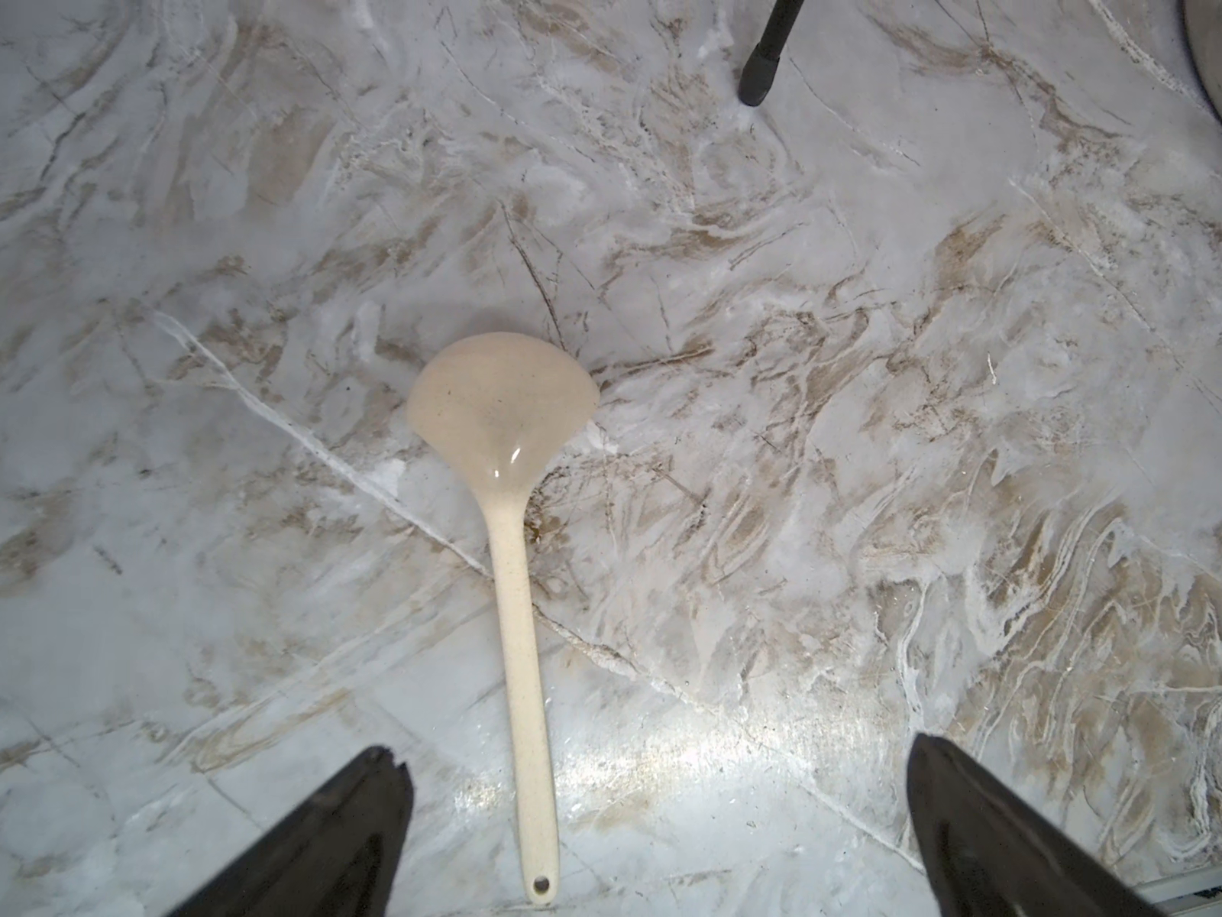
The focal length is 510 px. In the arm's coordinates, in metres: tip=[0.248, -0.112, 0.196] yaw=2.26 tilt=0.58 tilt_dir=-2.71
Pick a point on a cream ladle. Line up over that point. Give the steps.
Cream ladle: at (518, 604)
Spot straight below the gripper: (603, 612)
Error right in the picture ≈ -0.041 m
Error up in the picture ≈ 0.010 m
Picture right, in the arm's axes = (cos(yaw), sin(yaw)) = (cos(2.26), sin(2.26)) = (-0.636, 0.772)
Picture up, in the arm's axes = (-sin(yaw), cos(yaw)) = (-0.772, -0.636)
Move = error right × picture right + error up × picture up = -0.041 × (-0.636, 0.772) + 0.010 × (-0.772, -0.636) = (0.018, -0.038) m
New position = tip + move = (0.248, -0.112) + (0.018, -0.038) = (0.266, -0.150) m
Distance to move = √(0.018² + (-0.038)²) = 0.042 m
Lined up to begin with (within 0.02 m)? 0.042 ≥ 0.02, so no
